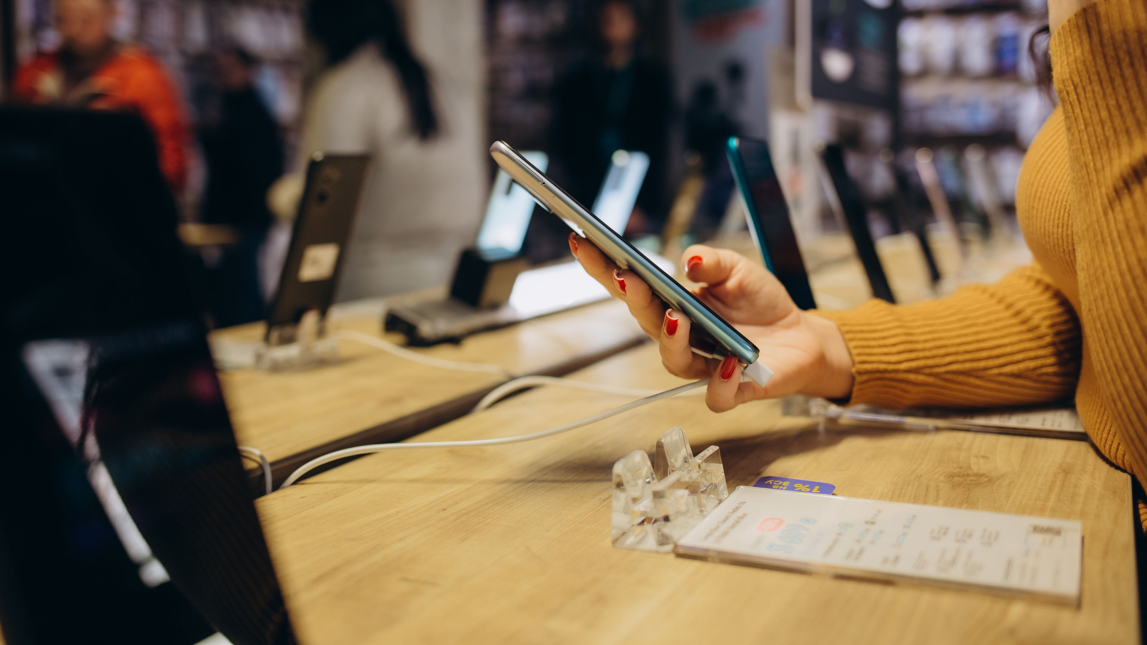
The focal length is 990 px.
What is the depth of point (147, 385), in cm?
31.4
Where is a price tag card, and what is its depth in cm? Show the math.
Pixel: (891, 542)
Opposite edges: (681, 538), (1081, 559)
Apparent span = √((1081 - 681)² + (559 - 538)²) = 401 px
True span ≈ 15.4 cm
Depth = focal length × true span / apparent span = 990 × 15.4 / 401 = 38.0 cm
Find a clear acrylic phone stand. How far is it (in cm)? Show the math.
Pixel: (664, 492)
Opposite edges: (613, 542), (715, 445)
Apparent span = √((715 - 613)² + (542 - 445)²) = 141 px
True span ≈ 5.8 cm
Depth = focal length × true span / apparent span = 990 × 5.8 / 141 = 40.7 cm
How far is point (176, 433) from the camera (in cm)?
32.5
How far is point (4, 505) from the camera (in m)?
0.297
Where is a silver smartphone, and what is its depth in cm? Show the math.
Pixel: (634, 263)
Opposite edges: (490, 146), (767, 378)
Apparent span = √((767 - 490)² + (378 - 146)²) = 361 px
True span ≈ 16.0 cm
Depth = focal length × true span / apparent span = 990 × 16.0 / 361 = 43.9 cm
